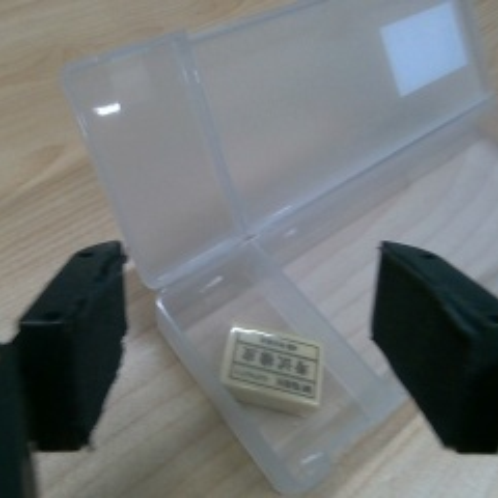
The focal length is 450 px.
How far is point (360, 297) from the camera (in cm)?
17.8
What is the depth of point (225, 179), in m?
0.16
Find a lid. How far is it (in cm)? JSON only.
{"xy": [303, 115], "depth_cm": 17.5}
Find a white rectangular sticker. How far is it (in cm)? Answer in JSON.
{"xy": [422, 48], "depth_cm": 20.9}
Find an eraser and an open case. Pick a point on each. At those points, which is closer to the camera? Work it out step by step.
Eraser: at (272, 368), depth ~ 14.7 cm
Open case: at (349, 264), depth ~ 18.7 cm
Comparison: 14.7 < 18.7
Closer to the camera: eraser
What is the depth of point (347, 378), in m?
0.16
